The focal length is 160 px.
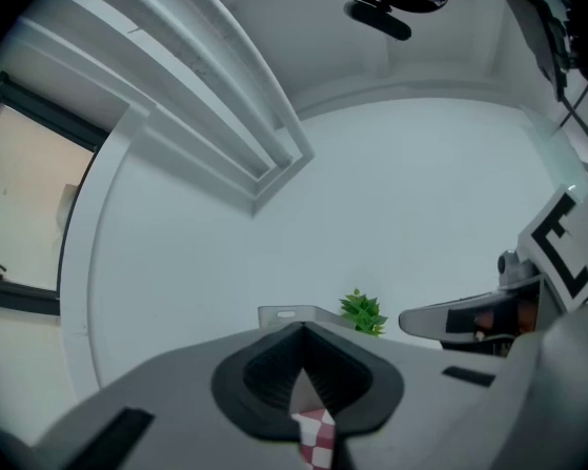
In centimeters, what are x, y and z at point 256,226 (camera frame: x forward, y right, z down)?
(119.8, -28.9, -6.6)

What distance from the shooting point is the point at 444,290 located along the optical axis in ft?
1.922

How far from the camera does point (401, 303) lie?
670 millimetres

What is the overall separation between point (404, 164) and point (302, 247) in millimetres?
850

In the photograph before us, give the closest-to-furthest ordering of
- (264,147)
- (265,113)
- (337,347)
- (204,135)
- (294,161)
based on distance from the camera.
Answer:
(337,347) → (204,135) → (264,147) → (294,161) → (265,113)

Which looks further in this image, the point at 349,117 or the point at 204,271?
the point at 349,117

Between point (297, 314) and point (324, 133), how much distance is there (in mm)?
1321

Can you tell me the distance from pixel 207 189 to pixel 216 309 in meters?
0.711

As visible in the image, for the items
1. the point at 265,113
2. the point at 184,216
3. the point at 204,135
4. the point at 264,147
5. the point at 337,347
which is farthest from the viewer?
the point at 265,113

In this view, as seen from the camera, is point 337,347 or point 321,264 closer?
point 337,347

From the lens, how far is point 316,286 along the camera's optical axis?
2.910ft

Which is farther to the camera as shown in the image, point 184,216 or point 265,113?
point 265,113

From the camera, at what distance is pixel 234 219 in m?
1.066

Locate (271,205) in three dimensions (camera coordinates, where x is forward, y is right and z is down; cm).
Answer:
(118.7, -16.7, -22.3)

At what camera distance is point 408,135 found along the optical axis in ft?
2.849

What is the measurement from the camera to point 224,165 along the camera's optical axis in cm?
101.2

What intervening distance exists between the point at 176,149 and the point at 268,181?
2.351ft

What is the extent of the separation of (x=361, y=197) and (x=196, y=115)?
1.107 metres

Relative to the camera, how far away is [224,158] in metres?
1.010

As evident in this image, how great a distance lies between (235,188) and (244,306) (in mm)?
847

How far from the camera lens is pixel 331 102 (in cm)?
145.6

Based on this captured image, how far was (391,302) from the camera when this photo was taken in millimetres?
692

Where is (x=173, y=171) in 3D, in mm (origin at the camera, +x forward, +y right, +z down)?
(675, -610, -325)
